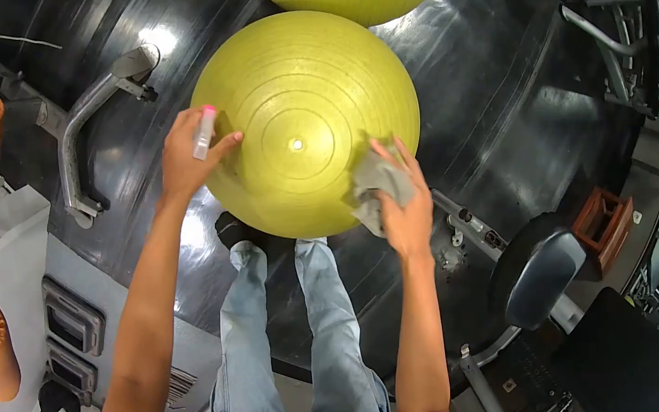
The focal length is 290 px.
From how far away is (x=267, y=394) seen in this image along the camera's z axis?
44.5 centimetres

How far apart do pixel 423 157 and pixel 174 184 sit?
82.2 cm

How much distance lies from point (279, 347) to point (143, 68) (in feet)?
3.85

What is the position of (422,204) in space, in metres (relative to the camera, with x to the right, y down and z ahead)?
(0.121, -0.001, 0.359)

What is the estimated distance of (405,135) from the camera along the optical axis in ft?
1.50

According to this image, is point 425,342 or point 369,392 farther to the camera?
point 369,392

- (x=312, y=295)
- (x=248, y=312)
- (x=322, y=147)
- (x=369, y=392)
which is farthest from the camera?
(x=312, y=295)

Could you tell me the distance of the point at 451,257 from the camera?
3.709ft

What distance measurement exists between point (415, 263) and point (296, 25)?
386mm

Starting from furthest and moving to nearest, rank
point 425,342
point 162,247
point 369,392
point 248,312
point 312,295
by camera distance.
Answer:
point 312,295
point 248,312
point 369,392
point 425,342
point 162,247

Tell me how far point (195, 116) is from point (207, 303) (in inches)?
33.71

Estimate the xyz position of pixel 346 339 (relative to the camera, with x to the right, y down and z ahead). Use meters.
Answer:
(0.041, 0.278, 0.556)

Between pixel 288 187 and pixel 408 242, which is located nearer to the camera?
pixel 408 242

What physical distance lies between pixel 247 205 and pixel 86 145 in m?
0.75

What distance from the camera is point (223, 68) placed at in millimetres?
381

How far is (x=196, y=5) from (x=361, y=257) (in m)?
1.02

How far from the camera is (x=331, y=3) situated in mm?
454

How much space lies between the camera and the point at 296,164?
398mm

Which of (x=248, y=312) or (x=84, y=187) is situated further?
(x=84, y=187)

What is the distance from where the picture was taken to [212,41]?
69.3 centimetres

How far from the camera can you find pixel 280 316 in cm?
108.9

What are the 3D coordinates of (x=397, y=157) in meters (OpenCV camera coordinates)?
(0.093, -0.064, 0.380)

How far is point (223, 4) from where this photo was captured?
647 millimetres
